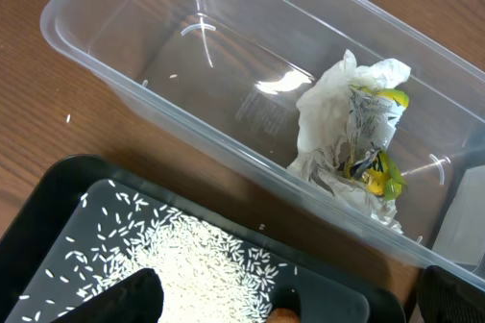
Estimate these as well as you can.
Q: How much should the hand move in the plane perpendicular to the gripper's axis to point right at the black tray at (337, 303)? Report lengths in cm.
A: 4.1 cm right, then 13.6 cm down
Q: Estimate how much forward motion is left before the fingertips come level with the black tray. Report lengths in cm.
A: 11.2 cm
